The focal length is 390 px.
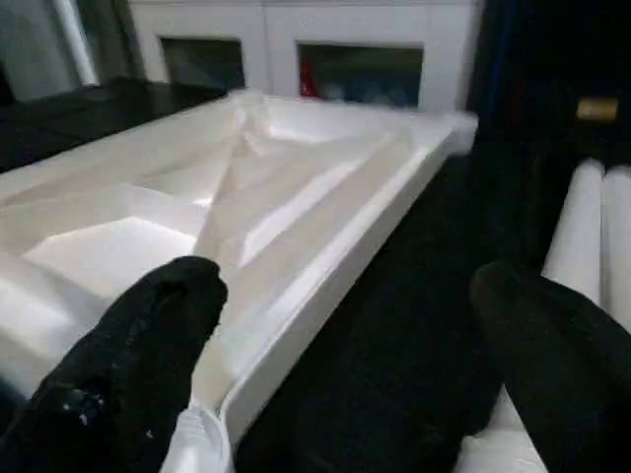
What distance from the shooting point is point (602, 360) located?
0.06 m

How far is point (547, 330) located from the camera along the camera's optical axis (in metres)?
0.07

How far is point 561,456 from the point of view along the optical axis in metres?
0.07

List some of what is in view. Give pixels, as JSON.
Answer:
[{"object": "legs", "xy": [592, 247]}]

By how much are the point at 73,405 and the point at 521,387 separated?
3.08 inches

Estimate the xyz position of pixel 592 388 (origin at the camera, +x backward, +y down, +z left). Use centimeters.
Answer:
(-6.1, 2.3, -4.4)

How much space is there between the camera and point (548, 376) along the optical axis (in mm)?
69

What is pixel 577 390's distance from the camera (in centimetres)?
6.4

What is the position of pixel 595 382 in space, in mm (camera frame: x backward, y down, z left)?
(-61, 22, -44)

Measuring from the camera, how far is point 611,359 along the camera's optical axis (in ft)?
0.20

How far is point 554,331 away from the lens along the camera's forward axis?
0.224ft

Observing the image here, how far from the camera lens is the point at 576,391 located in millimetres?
64

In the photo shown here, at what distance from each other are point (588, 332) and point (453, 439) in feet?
0.66
